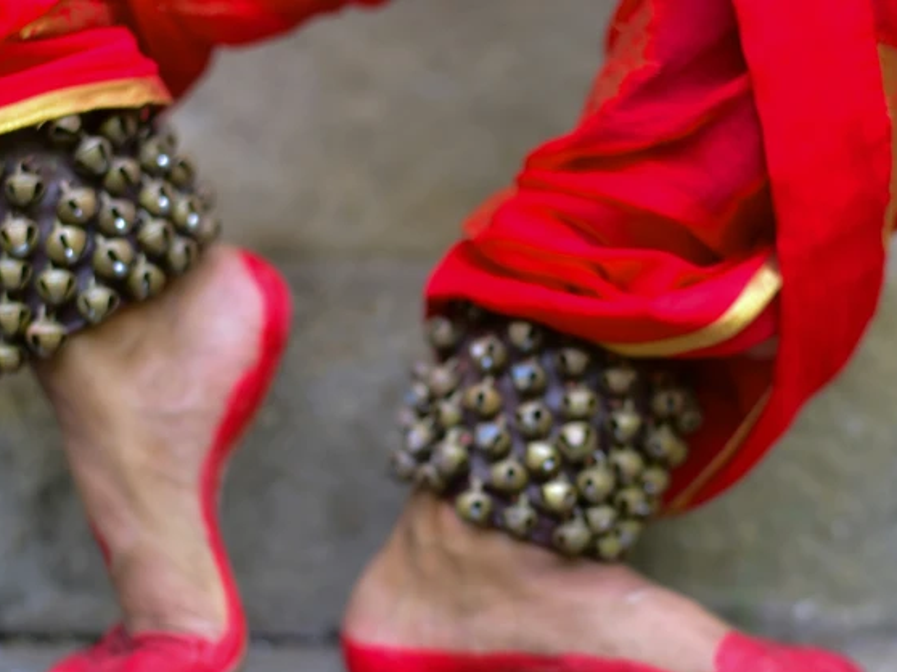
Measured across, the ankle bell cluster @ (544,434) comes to 12 centimetres.
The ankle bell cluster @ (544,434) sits 81 centimetres from the camera.
